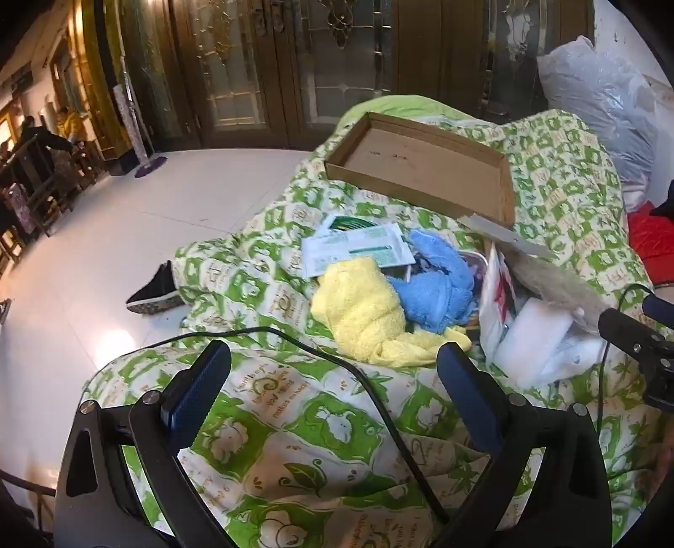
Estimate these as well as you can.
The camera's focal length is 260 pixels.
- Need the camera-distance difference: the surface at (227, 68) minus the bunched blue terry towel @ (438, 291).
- Approx. 90.6 centimetres
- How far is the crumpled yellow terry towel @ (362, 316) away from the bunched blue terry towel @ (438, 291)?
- Approx. 7.7 centimetres
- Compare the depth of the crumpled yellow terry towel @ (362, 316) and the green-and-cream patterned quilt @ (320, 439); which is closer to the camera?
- The green-and-cream patterned quilt
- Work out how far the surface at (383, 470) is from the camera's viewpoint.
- Approx. 9.9 centimetres
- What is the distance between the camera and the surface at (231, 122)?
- Approx. 144.3 centimetres
